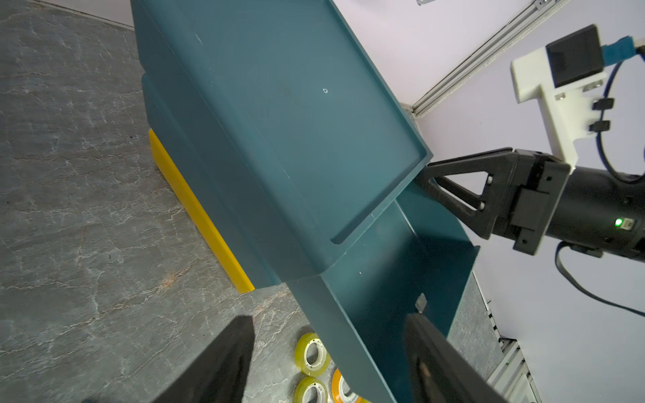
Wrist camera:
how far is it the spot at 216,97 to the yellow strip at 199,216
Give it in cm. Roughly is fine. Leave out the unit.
17
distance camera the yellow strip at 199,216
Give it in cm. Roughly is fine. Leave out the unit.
26
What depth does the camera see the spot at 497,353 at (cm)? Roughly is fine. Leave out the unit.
56
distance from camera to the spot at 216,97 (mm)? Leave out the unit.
134
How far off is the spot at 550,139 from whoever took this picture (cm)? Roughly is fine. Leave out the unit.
17
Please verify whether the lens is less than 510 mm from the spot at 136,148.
yes
